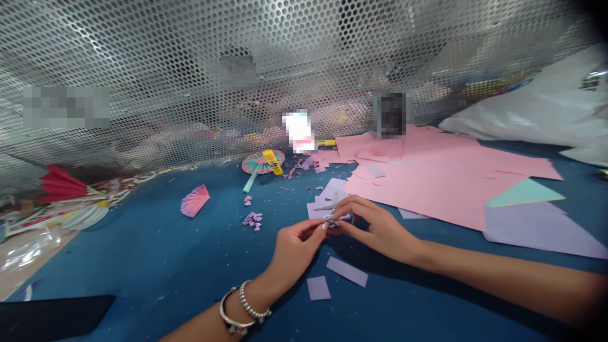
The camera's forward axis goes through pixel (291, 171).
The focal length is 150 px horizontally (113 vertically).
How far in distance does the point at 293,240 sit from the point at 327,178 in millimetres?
212

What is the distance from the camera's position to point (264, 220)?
0.310 metres

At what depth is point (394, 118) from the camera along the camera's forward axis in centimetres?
41.9

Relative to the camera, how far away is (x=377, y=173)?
34.5 cm

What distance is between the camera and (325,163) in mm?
414

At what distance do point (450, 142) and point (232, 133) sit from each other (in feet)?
2.002

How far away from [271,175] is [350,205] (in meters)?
0.261

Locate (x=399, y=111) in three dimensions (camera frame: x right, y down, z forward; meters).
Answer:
(0.302, -0.222, 0.416)

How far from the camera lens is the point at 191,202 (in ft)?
1.264

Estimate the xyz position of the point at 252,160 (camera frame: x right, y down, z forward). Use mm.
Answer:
(-127, -44, 489)

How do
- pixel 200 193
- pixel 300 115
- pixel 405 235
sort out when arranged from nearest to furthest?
pixel 405 235, pixel 200 193, pixel 300 115

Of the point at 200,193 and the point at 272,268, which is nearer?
the point at 272,268

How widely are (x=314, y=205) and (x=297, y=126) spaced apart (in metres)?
0.311

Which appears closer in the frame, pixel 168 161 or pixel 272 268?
pixel 272 268

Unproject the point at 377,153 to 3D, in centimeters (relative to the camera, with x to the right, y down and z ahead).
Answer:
(22.9, -6.0, 39.8)

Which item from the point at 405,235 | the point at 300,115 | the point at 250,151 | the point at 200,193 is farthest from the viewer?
the point at 250,151

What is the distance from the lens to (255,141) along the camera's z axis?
51.5cm

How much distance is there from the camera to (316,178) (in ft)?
1.245

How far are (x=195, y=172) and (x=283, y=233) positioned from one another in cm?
46.6

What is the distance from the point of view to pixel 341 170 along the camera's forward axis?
0.384 m

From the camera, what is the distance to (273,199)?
1.155 feet

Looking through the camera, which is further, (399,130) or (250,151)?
(250,151)

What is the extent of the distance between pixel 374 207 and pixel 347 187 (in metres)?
0.126
